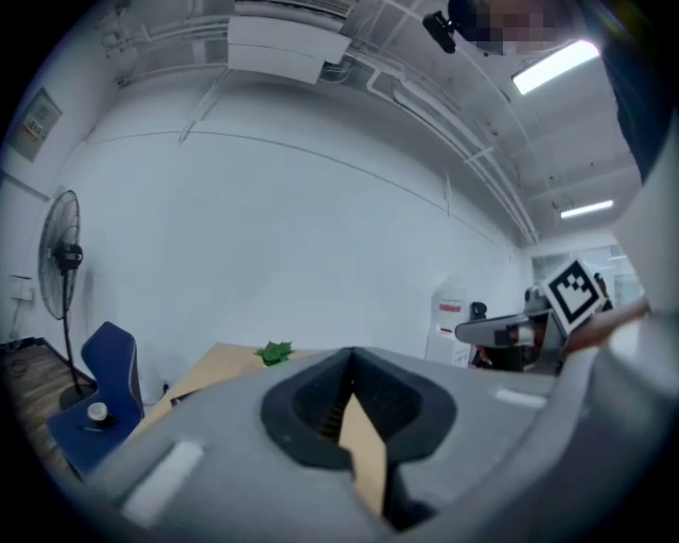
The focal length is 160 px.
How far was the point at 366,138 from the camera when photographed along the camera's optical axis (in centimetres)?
127.9

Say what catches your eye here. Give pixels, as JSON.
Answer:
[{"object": "blue chair", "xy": [110, 365]}, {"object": "fan", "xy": [64, 255]}]

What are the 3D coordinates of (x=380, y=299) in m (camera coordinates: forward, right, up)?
(1.154, 0.259, -0.225)

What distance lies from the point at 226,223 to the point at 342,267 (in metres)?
0.786

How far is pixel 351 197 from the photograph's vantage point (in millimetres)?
1145

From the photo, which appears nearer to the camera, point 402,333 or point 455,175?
point 402,333

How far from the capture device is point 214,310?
760 millimetres

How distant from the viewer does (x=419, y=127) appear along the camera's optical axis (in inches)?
65.31

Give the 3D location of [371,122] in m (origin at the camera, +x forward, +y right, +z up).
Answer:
(1.339, 0.283, 1.568)

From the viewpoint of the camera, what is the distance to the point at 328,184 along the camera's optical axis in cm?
108.7

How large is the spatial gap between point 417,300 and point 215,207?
163.7 cm

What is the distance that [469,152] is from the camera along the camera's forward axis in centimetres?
125.9

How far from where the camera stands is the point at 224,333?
76.7 centimetres

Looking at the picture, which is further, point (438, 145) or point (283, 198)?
point (438, 145)

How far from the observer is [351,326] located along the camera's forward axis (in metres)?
1.052

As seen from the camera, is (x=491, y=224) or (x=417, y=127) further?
(x=491, y=224)

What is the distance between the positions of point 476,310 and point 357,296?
4.895 ft

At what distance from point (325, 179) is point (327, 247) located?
51.8 centimetres
